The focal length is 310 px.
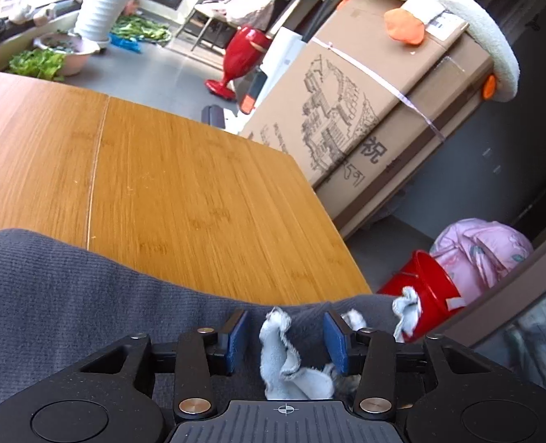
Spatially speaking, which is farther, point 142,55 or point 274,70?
point 142,55

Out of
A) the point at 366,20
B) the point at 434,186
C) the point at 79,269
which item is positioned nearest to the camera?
the point at 79,269

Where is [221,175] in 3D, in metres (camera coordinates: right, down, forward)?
(-0.051, -0.046, 0.298)

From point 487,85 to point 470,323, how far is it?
54.1cm

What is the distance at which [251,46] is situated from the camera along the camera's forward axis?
1736 millimetres

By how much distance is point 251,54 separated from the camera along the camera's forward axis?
5.821ft

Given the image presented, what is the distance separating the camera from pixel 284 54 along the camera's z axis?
1.232 meters

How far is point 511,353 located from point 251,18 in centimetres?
310.8

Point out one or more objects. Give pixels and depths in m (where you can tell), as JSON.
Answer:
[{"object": "glossy red plastic bucket", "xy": [426, 283]}, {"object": "dark grey ribbed knit garment", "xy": [58, 292], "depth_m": 0.120}, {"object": "matt brown cardboard box", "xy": [370, 108], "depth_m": 0.507}]

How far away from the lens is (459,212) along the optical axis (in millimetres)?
2208

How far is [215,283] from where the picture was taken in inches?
7.86

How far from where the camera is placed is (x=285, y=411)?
0.058m

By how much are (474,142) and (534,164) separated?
0.922 metres

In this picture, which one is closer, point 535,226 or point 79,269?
point 79,269

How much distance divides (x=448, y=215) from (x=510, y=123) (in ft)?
3.045

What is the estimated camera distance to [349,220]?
73.6 centimetres

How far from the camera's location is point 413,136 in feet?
1.708

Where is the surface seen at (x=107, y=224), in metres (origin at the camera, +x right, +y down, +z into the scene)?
(-0.107, 0.000, 0.178)
